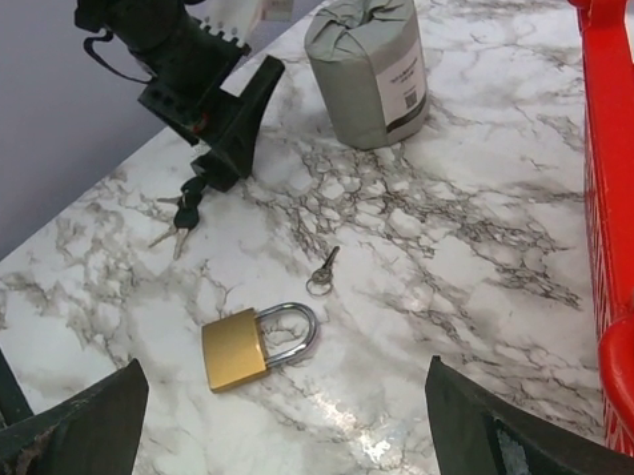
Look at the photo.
what is distance of the brass padlock to the camera
Use cm. Just the number.
44.2
What size is the brass padlock along its longest edge in cm? Just the number.
9.9
